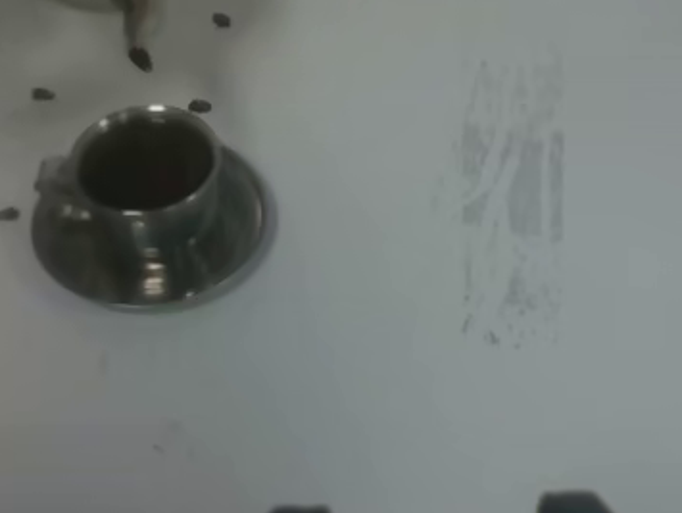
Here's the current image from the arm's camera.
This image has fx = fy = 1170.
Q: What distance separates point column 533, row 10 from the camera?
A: 58.0 cm
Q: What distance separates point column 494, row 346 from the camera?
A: 44.6 cm
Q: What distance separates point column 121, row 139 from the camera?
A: 46.9 cm
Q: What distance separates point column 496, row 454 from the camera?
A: 41.6 cm
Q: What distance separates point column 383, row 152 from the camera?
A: 51.6 cm
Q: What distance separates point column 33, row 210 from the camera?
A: 49.6 cm
